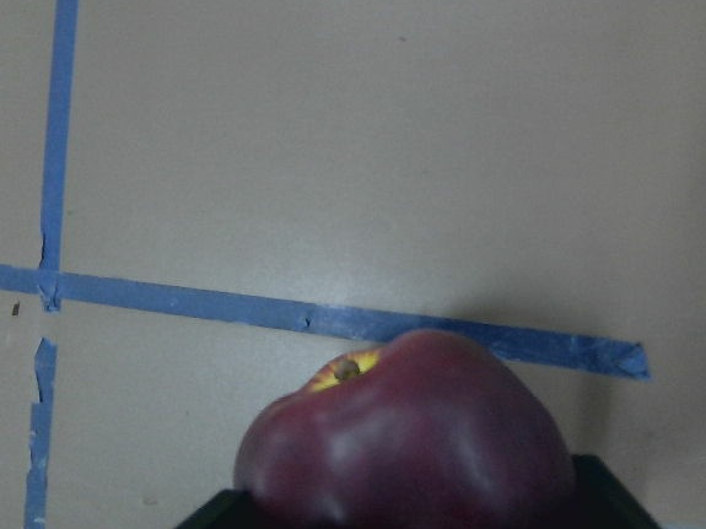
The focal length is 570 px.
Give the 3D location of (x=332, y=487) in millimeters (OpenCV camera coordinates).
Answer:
(-5, 52, 132)

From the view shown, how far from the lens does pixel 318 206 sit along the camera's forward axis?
18.4cm

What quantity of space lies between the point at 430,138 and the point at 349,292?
0.054m

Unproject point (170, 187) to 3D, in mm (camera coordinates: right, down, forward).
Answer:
(-64, -27, 200)

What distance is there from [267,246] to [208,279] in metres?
0.025

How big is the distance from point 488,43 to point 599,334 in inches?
3.54

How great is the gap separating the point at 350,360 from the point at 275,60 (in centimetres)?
10.3

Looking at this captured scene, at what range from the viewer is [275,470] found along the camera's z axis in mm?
139

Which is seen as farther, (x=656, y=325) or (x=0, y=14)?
(x=0, y=14)

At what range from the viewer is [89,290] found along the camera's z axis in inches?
8.28

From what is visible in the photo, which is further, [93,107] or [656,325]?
[93,107]

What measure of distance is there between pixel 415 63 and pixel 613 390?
111 millimetres

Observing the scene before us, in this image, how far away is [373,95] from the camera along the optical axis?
178 millimetres

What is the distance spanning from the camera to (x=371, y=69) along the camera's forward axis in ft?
0.584

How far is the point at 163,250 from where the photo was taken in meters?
0.201

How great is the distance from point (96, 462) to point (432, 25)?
0.191 meters

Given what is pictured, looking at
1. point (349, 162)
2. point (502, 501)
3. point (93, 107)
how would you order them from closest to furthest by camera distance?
point (502, 501) → point (349, 162) → point (93, 107)

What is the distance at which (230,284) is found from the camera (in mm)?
193

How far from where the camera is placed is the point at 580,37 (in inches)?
6.30

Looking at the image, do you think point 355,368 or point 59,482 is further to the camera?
point 59,482

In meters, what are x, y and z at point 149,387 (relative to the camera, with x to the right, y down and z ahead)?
(-0.072, 0.044, 0.203)

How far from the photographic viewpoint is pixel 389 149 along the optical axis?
0.579ft

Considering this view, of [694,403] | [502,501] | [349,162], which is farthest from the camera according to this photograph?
[349,162]
